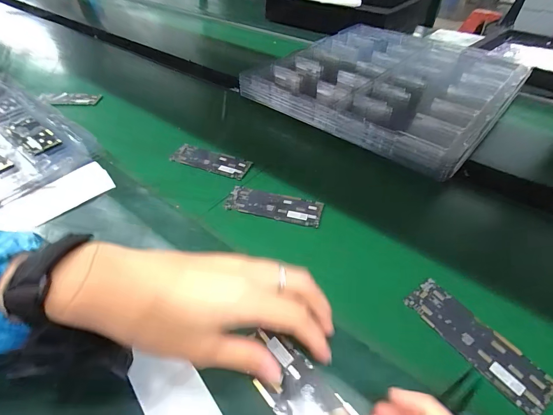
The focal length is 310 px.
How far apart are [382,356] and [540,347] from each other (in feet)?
0.491

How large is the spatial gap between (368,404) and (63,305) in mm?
227

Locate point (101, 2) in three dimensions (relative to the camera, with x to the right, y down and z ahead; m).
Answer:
(-0.733, -0.858, 1.278)

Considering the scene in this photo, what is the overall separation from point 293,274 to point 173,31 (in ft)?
4.372

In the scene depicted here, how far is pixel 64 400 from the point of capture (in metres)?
0.243

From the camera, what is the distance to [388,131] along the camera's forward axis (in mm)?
446

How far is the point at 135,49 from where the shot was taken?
0.827 m

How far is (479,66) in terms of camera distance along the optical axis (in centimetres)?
58.4

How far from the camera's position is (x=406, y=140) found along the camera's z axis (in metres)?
0.435

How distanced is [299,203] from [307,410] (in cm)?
23.3

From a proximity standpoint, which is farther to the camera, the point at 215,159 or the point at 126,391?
the point at 215,159

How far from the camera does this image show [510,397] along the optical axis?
0.802 feet

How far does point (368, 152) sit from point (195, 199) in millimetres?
267

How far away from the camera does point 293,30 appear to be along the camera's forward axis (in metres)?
0.930

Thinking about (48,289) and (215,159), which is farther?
(215,159)

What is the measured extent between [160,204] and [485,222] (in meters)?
0.440

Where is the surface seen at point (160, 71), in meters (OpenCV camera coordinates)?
(-0.291, -0.339, 0.762)

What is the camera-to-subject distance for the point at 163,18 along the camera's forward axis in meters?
1.169

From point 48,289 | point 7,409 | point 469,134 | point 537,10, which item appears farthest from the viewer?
point 537,10

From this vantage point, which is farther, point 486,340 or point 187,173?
point 187,173

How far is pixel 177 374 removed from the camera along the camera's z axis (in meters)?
0.255

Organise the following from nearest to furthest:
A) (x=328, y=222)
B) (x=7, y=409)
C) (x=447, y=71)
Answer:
1. (x=7, y=409)
2. (x=328, y=222)
3. (x=447, y=71)

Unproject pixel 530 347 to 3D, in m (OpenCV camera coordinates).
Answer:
(0.230, 0.127, 0.277)
